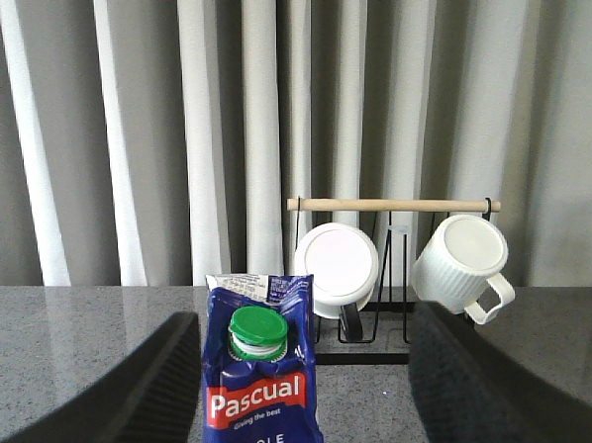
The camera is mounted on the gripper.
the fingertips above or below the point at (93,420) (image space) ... Above.
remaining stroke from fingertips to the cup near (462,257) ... 34.9 centimeters.
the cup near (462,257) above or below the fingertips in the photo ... Above.
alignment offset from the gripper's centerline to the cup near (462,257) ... Right: 15.2 centimeters, down: 13.9 centimeters.
